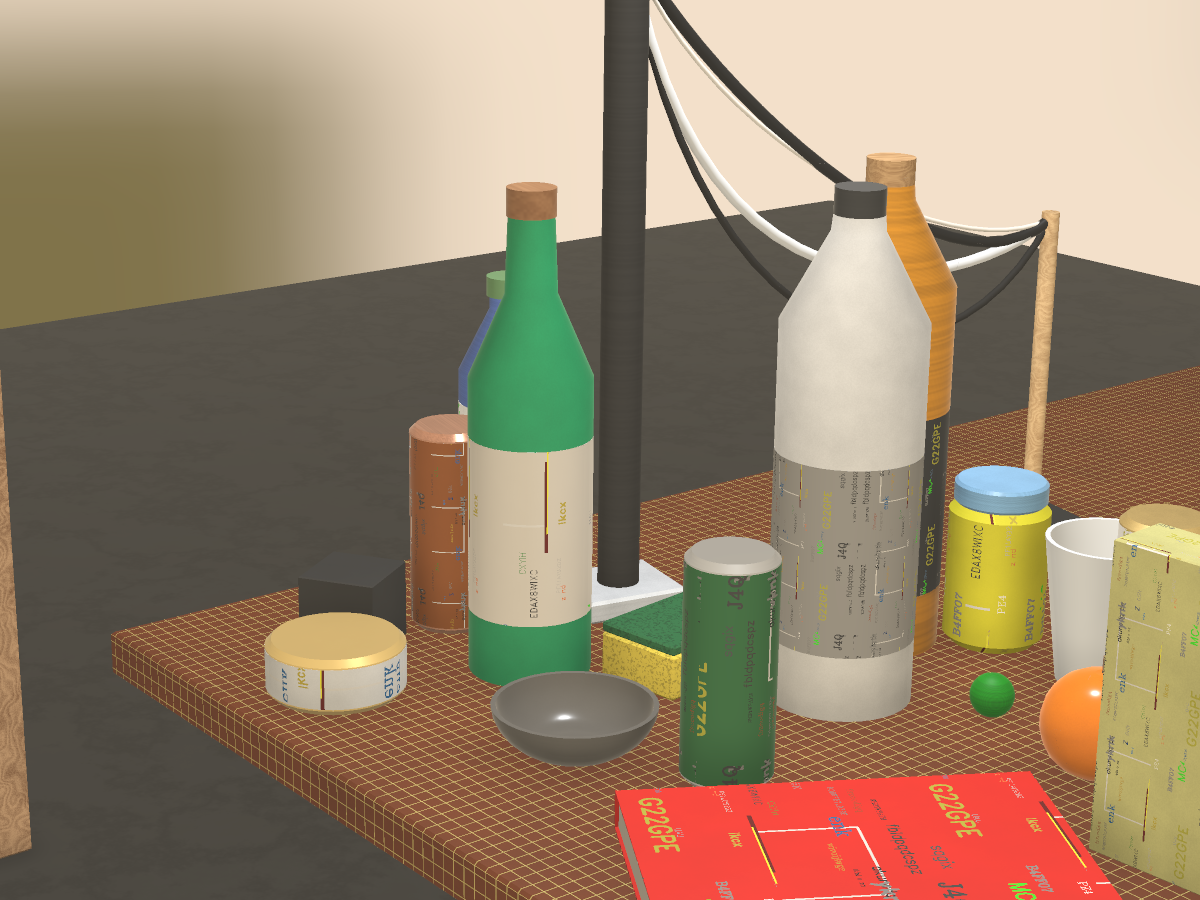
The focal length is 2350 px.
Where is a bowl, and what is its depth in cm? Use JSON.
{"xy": [574, 716], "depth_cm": 137.0}
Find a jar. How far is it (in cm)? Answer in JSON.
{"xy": [996, 559], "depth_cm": 146.5}
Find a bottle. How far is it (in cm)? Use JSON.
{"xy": [530, 465], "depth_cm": 138.4}
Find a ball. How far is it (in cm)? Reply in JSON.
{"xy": [992, 694], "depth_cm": 137.9}
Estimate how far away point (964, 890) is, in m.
1.141
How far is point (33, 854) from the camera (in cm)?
320.9
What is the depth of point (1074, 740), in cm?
128.5
